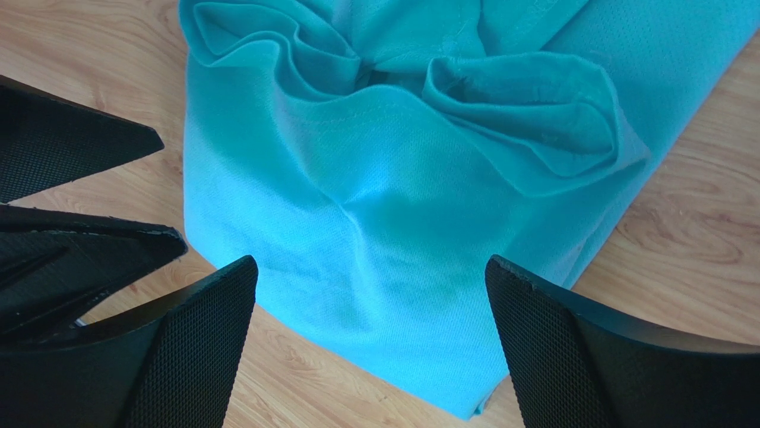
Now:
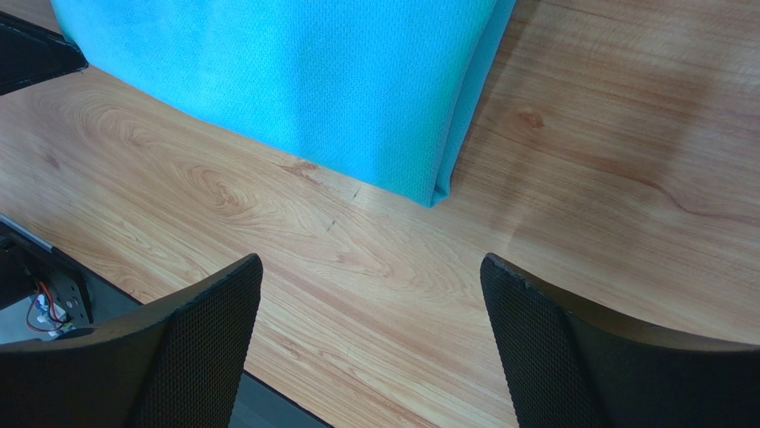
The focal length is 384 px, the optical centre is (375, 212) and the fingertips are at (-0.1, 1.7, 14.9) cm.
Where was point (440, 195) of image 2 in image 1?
[475, 414]
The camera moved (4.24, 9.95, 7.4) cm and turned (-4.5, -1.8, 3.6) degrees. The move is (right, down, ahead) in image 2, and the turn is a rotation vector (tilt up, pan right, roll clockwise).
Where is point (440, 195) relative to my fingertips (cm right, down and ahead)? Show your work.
In image 1: (475, 414)
Lens distortion: small
Without the rotation = (475, 414) rotated by (4.5, 1.8, -3.6) degrees = (495, 372)
Parallax in y = 372 − 195 = 177 px
Pixels from centre = 372 − 212 = 160 px
Depth = (focal length × move down − pixels from centre × move ahead) / parallax = (384 × 9.95 − 160 × 7.4) / 177 = (3820.8 − 1184) / 177 = 2636.8 / 177 = 14.9 cm
Right of the camera = (x − centre x) × depth / focal length = (440 − 375) × 14.9 / 384 = 2.5 cm
Down from the camera = (y − centre y) × depth / focal length = (195 − 212) × 14.9 / 384 = -0.7 cm
From the fingertips = (right, down, depth) − fingertips = (2.5, -0.7, 14.9) − (-0.1, 1.7, 14.9) = (2.6, -2.4, 0.0) cm
Between the fingers? no
